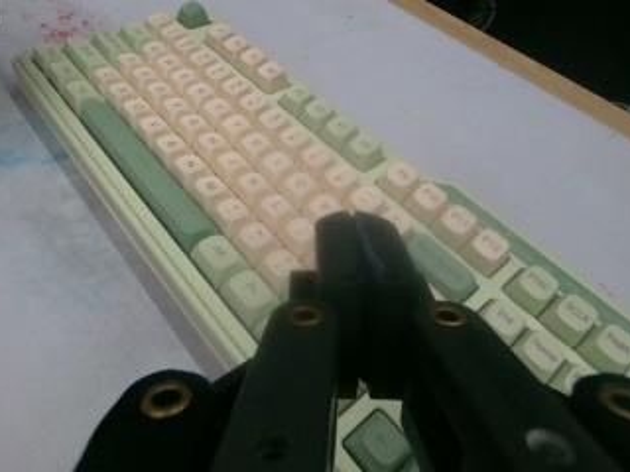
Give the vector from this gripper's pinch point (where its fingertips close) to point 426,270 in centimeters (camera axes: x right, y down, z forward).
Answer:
(4.1, 0.9, 8.1)

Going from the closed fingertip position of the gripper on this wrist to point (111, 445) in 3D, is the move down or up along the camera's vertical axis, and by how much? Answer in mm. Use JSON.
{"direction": "down", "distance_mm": 19}

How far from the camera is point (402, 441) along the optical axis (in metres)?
0.148

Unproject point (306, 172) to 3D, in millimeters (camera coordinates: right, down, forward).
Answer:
(-5, -34, 229)

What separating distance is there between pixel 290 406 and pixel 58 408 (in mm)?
152

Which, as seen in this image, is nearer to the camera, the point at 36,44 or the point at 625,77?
the point at 36,44

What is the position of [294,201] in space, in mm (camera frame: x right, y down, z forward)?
(-10, -17, 216)

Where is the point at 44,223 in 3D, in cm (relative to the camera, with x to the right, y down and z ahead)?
(-13.8, -0.6, 21.7)

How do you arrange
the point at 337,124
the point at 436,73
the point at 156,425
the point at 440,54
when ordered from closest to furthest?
the point at 156,425 < the point at 337,124 < the point at 436,73 < the point at 440,54

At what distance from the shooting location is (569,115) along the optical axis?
0.373 m

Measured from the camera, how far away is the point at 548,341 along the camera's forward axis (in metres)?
0.175

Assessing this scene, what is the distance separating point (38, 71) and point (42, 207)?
98mm

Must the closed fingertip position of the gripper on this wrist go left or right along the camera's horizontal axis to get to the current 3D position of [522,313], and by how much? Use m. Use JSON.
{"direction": "right", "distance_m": 0.080}

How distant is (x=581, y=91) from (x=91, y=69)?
46.2 centimetres

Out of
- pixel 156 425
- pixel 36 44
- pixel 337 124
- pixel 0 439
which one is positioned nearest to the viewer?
pixel 156 425

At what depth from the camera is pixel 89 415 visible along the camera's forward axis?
164mm

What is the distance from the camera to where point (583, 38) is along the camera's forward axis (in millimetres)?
1447

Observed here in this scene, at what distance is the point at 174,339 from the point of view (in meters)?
0.189

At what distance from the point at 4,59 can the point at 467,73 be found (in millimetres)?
372

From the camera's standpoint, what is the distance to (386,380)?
0.264 ft

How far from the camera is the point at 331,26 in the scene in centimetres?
41.3

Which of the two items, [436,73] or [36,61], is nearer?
[36,61]

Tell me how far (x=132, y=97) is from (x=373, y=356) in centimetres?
23.0

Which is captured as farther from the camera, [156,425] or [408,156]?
[408,156]

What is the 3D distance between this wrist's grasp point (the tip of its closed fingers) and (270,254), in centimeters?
8.2

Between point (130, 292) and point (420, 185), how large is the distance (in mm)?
154

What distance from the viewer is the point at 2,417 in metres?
0.159
